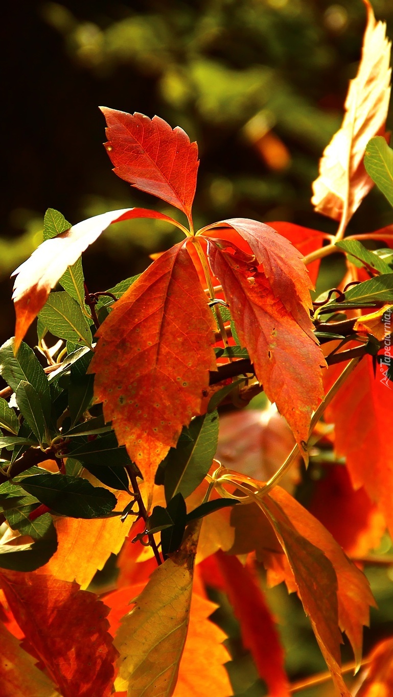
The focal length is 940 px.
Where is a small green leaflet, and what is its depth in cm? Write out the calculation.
Location: (72, 271)
Edge pixels: (49, 208), (84, 309)
Span in the image = sqrt((84 - 49)^2 + (309 - 208)^2) = 107 px
Physical span: about 4.1 cm
Depth = focal length * physical span / span in the image = 940 * 4.1 / 107 = 36.0 cm
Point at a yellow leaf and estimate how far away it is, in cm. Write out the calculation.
Location: (87, 545)
Edge pixels: (51, 575), (129, 500)
Span in the image = sqrt((129 - 51)^2 + (575 - 500)^2) = 108 px
Physical span: about 4.7 cm
Depth = focal length * physical span / span in the image = 940 * 4.7 / 108 = 40.9 cm
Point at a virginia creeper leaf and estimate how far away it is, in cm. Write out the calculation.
Location: (155, 360)
Edge pixels: (148, 485), (176, 244)
Span in the image = sqrt((176 - 148)^2 + (485 - 244)^2) = 243 px
Physical span: about 8.5 cm
Depth = focal length * physical span / span in the image = 940 * 8.5 / 243 = 32.9 cm
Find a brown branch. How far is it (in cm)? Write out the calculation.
Location: (142, 510)
Edge pixels: (128, 465), (159, 565)
Span in the image = sqrt((159 - 128)^2 + (565 - 465)^2) = 105 px
Physical span: about 4.0 cm
Depth = focal length * physical span / span in the image = 940 * 4.0 / 105 = 35.8 cm
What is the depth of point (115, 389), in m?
0.324
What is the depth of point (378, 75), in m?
0.513
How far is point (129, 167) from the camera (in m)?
0.368
